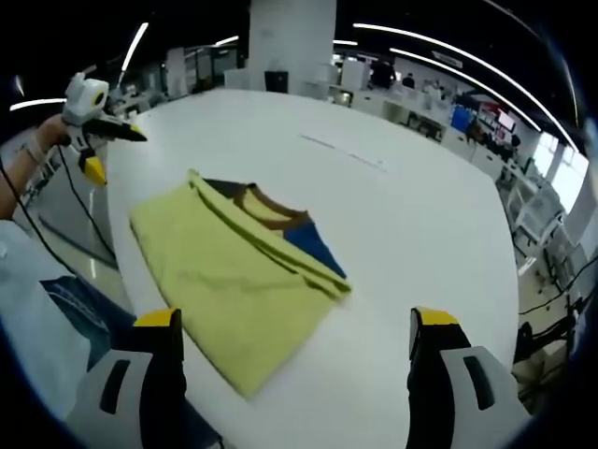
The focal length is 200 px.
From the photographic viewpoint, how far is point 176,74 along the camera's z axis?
11.039 feet

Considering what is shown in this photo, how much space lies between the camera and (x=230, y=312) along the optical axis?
0.638ft

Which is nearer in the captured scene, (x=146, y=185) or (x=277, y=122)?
(x=146, y=185)

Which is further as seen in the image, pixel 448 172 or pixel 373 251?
pixel 448 172

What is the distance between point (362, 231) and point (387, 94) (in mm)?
2695

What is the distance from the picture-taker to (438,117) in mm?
1545

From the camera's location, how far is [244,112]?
0.79m

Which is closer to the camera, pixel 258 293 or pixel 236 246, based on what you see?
pixel 258 293

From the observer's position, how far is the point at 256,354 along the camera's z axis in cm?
16.5

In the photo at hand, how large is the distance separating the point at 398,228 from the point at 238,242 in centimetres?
25.9

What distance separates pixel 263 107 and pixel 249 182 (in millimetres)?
716

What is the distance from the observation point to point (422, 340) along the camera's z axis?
6.8 centimetres

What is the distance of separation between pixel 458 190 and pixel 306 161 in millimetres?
460

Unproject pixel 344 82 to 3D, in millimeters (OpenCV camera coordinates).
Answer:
(608, -1780, 1963)

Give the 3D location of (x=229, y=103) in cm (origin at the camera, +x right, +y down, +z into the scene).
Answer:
(-39.4, -72.2, 97.1)

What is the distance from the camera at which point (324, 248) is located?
27.1cm

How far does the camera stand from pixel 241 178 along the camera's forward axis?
0.39m
